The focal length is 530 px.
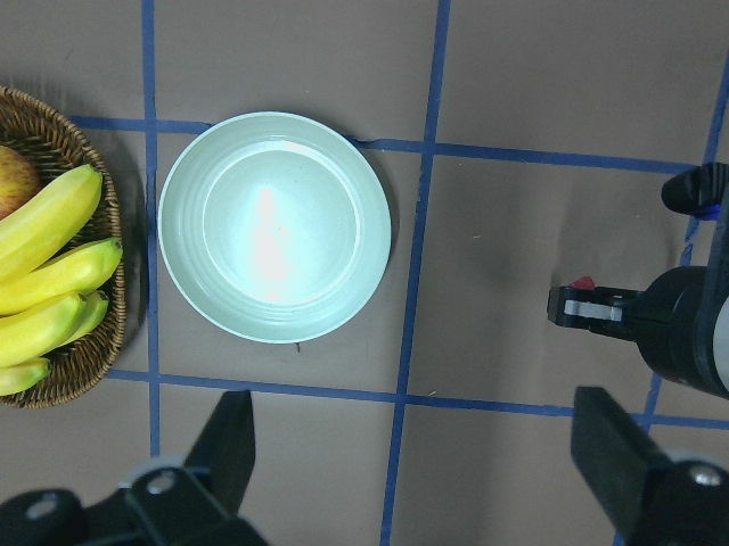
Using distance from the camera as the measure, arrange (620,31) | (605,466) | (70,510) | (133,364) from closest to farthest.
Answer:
(70,510), (605,466), (620,31), (133,364)

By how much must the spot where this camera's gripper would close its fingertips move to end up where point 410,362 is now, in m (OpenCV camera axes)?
(0.023, 0.047, 0.342)

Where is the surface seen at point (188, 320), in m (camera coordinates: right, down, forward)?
(-0.172, 0.045, 0.495)

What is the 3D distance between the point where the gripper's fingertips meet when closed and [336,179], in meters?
0.320

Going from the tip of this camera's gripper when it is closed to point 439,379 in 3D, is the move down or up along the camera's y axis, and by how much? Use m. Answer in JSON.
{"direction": "down", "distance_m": 0.064}

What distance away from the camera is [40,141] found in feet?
1.484

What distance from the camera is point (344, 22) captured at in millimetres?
430

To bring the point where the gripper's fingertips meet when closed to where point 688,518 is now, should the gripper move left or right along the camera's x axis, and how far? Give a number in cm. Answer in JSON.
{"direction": "right", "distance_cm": 4.0}

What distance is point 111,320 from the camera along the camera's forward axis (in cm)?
46.4

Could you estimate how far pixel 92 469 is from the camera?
0.537 m

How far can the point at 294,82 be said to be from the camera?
0.442 meters

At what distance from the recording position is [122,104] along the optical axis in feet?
1.472

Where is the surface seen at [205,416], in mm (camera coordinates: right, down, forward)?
(-164, 142, 519)

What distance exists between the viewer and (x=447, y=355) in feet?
1.636

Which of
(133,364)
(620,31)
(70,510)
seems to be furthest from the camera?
(133,364)

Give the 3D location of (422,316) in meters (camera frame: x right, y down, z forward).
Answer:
(0.045, 0.042, 0.490)

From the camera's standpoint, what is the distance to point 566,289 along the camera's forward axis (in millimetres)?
366

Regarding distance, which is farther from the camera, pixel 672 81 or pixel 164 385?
pixel 164 385

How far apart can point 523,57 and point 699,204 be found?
20.0 cm

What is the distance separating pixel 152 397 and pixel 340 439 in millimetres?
186

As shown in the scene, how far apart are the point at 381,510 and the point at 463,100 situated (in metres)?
0.404

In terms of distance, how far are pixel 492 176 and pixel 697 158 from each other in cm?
17.4

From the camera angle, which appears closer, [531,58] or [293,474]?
[531,58]

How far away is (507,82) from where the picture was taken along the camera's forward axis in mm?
439

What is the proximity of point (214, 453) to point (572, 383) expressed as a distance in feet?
1.496

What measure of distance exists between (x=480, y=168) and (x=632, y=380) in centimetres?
24.9
